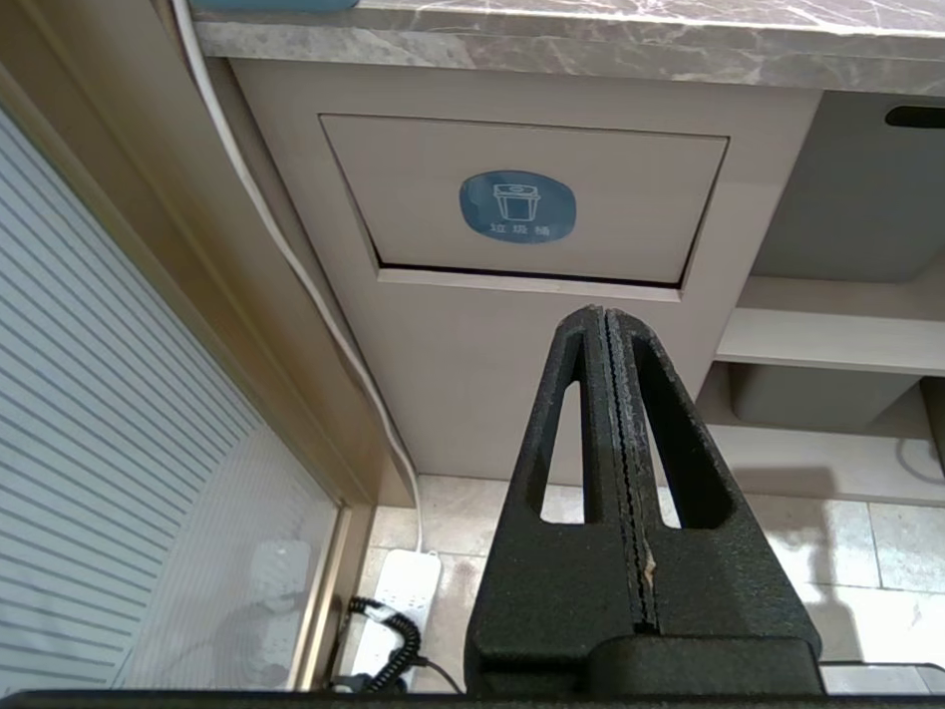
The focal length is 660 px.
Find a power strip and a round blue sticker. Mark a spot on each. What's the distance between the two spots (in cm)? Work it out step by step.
Power strip: at (411, 567), depth ≈ 104.6 cm
Round blue sticker: at (517, 203), depth ≈ 56.1 cm
Gap in the image plane ≈ 50.4 cm
Depth gap = 104.6 - 56.1 = 48.5 cm
Straight-line distance = √(gap in the image plane² + depth gap²) = √(50.4² + 48.5²) = 69.9 cm
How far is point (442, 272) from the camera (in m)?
0.660
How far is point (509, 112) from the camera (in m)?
0.466
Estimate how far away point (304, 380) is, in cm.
74.9
